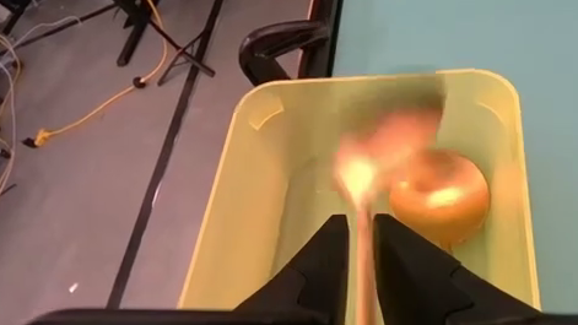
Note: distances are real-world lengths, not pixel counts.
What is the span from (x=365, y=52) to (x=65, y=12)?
3732mm

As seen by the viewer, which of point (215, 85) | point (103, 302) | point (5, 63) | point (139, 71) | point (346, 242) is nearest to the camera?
point (346, 242)

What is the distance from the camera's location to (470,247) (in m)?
0.178

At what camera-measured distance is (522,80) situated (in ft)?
0.695

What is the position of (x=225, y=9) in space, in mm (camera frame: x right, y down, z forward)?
(-340, -827, 2168)

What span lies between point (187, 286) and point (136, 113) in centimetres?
208.2

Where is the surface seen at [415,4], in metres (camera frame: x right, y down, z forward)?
(0.092, -0.115, 0.281)

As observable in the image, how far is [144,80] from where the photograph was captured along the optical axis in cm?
218.5

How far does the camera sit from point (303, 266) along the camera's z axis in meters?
0.073

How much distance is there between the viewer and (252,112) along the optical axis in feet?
0.667

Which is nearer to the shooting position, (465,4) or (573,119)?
(573,119)

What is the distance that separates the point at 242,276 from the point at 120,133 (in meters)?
2.065

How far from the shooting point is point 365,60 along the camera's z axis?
0.279m

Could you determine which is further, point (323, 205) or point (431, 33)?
point (431, 33)

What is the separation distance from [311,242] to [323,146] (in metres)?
0.149

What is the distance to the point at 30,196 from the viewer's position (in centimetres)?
220.7

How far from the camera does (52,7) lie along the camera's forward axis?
3.576m

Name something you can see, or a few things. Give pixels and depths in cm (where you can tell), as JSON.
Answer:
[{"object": "gold spoon", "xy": [398, 131]}, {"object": "yellow bin", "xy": [281, 168], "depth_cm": 22.7}]
